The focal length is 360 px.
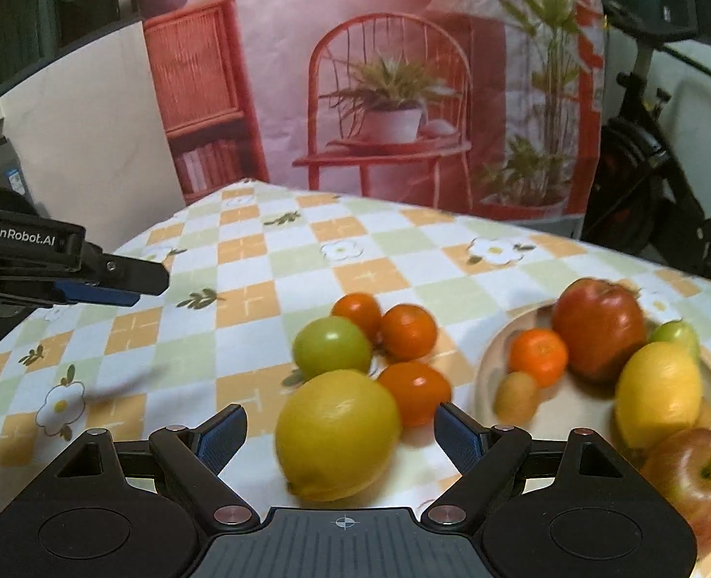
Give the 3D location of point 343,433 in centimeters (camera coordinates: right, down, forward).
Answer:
(-0.5, 6.0, 14.2)

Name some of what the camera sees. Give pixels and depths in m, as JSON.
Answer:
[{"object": "tablecloth", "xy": [241, 353], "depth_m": 0.255}, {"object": "loose lemon", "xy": [338, 436], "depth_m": 0.142}, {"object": "plate", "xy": [494, 353], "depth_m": 0.206}]

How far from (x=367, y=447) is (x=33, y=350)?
37.5 centimetres

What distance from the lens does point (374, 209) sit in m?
0.46

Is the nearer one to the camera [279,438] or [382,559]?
[382,559]

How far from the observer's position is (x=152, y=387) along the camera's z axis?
0.23 metres

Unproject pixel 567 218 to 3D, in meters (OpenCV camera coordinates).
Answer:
(0.732, -0.260, 1.092)

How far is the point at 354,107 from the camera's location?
2.565 feet

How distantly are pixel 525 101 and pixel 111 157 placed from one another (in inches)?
49.60

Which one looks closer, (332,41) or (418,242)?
(418,242)

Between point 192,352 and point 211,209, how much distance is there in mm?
326

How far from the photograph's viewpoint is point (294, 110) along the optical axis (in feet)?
2.48

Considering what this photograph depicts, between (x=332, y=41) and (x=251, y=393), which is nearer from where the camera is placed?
(x=251, y=393)

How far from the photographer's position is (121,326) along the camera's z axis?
0.29m

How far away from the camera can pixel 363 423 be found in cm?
14.7

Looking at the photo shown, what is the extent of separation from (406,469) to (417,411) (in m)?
0.03

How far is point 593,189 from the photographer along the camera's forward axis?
1089 mm

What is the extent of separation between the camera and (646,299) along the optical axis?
0.27 m
